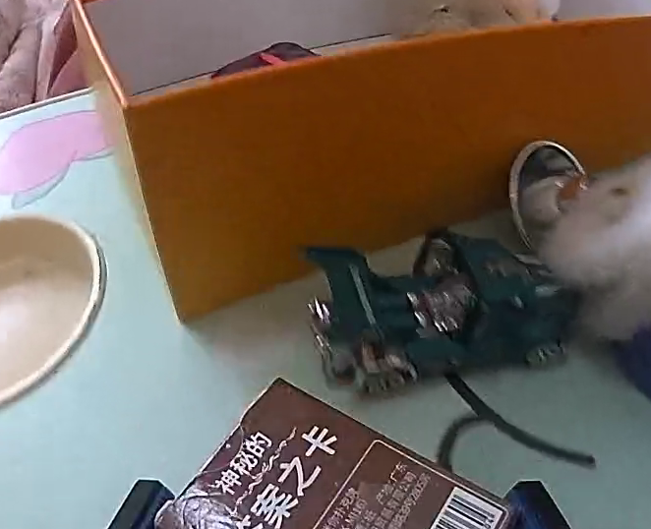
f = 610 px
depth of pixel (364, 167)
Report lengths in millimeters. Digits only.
147
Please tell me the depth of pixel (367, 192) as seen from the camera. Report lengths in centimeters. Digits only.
15.4
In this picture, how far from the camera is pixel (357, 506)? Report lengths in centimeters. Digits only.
10.1
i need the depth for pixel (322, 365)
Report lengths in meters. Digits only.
0.146
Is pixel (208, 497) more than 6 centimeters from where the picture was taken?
yes
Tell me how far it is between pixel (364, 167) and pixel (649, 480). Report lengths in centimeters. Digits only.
10.4
